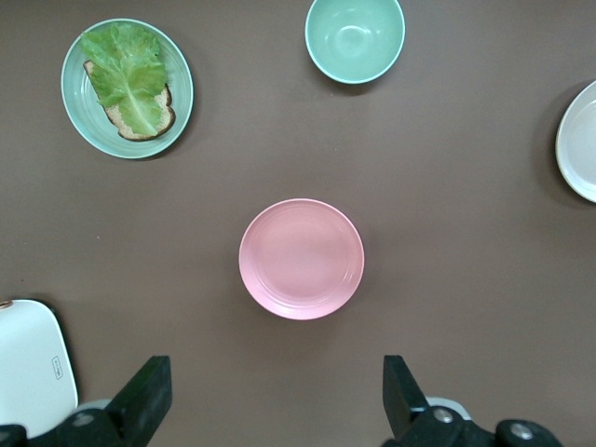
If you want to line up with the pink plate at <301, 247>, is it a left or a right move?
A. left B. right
B
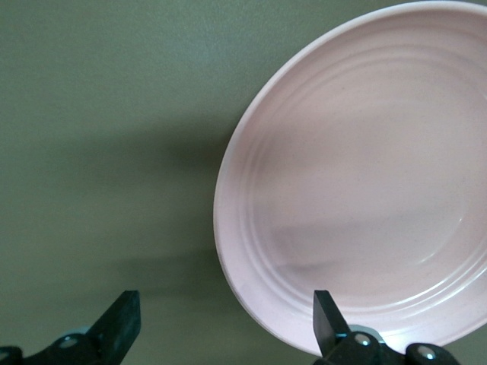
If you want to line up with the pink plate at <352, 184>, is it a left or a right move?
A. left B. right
B
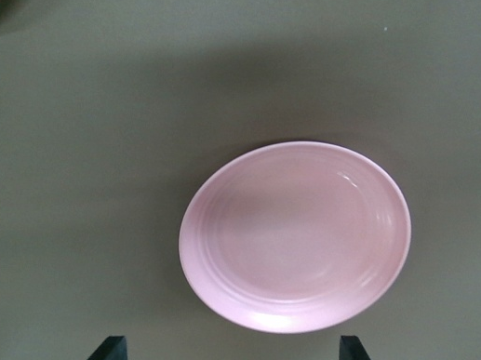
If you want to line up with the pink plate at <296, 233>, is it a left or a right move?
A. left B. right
B
